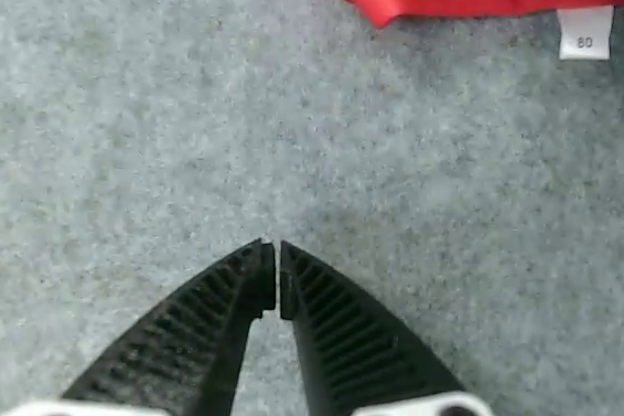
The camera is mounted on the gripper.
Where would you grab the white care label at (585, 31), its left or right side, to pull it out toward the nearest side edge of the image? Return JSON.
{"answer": "right"}
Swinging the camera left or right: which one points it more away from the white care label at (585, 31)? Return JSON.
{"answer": "left"}
